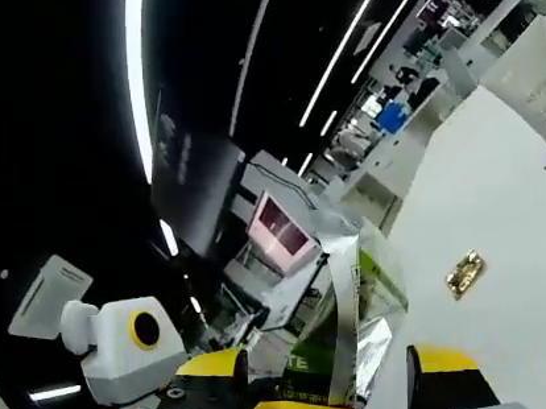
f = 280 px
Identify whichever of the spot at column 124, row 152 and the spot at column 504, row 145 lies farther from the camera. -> the spot at column 124, row 152
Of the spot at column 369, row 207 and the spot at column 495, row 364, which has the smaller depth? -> the spot at column 495, row 364
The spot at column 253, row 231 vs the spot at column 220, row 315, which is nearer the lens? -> the spot at column 253, row 231
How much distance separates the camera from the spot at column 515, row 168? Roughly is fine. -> approx. 321 mm
